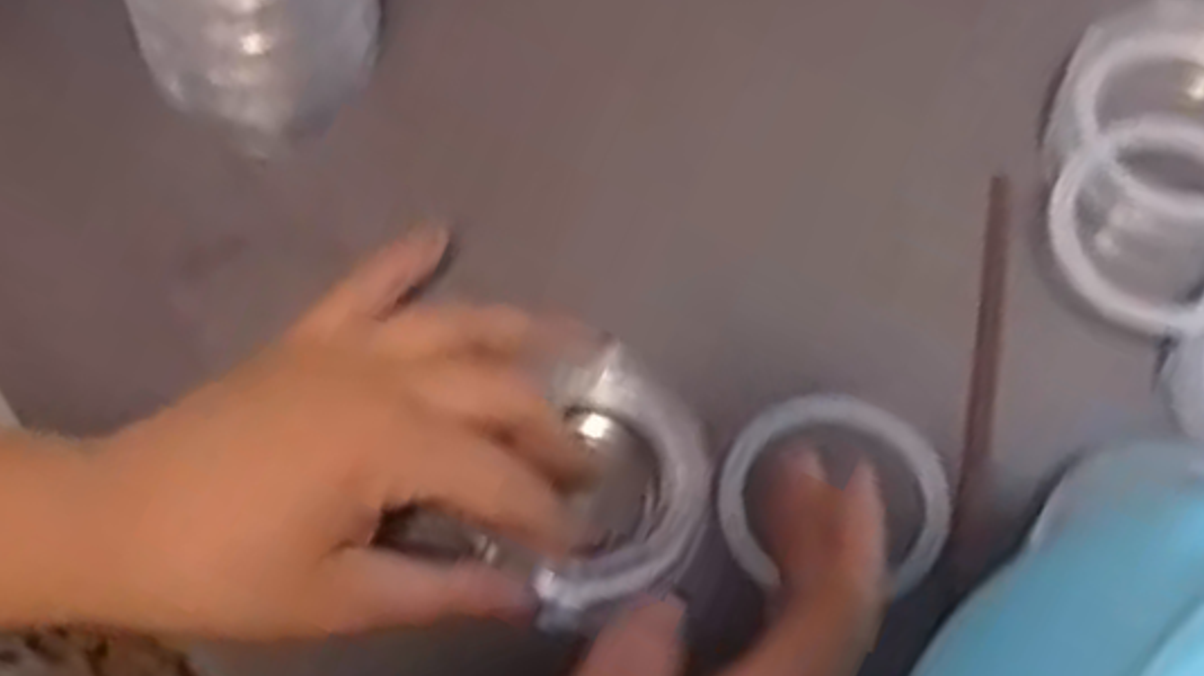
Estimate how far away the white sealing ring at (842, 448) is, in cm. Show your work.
Opposite edges: (715, 497), (952, 497)
True span ≈ 6.2 cm
Span in pixels = 952 - 715 = 237 px
Focal length ≈ 1680 px
Distance = focal length * true span / span in pixels = 1680 * 6.2 / 237 = 43.9 cm
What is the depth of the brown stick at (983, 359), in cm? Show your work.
Opposite edges: (1005, 177), (965, 542)
True span ≈ 10.0 cm
Span in pixels = sqrt((1005 - 965)^2 + (542 - 177)^2) = 367 px
Distance = focal length * true span / span in pixels = 1680 * 10.0 / 367 = 45.8 cm
